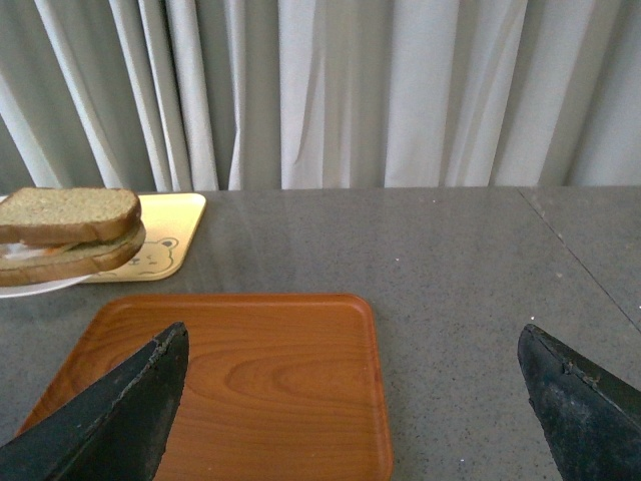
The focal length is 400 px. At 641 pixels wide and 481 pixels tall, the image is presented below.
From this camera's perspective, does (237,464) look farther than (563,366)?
Yes

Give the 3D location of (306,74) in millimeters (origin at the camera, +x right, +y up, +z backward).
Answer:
(-20, 248, -577)

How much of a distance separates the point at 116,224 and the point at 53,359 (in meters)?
0.153

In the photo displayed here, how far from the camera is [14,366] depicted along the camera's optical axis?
399 mm

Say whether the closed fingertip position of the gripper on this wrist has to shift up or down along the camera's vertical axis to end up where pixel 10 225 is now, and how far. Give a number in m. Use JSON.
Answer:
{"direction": "up", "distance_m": 0.042}

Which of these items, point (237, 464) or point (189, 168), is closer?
point (237, 464)

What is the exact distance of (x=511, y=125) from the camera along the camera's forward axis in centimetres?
64.4

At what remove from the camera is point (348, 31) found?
22.19 inches

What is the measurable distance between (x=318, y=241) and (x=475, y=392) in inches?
11.45

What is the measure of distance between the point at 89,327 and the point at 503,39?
637 millimetres

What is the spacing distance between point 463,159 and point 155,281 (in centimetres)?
51.3

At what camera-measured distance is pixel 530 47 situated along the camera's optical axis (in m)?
0.577

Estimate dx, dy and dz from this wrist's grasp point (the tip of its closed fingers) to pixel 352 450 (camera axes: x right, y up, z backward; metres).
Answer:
(0.017, -0.142, -0.218)

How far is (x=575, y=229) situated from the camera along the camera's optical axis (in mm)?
591

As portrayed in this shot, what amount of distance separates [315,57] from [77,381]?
49.4 centimetres

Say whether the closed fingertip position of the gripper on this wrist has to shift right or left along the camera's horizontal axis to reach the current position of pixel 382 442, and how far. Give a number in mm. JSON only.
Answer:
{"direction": "right", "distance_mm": 42}

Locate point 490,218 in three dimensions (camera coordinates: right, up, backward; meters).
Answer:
(0.263, 0.041, -0.617)

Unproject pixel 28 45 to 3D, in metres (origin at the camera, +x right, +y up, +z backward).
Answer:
(-0.453, 0.309, -0.612)

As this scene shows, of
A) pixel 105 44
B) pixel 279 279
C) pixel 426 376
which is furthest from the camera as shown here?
pixel 105 44

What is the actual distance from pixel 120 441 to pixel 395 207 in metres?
0.610

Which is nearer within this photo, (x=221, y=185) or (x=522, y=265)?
(x=522, y=265)

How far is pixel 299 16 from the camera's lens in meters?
0.538

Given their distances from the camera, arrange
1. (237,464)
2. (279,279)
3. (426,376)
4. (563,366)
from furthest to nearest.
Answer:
(279,279), (426,376), (237,464), (563,366)

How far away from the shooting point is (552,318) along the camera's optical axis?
0.440m

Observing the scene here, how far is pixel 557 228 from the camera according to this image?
59.4 cm

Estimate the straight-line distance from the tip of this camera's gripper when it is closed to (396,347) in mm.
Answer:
326

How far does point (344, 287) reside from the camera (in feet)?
1.599
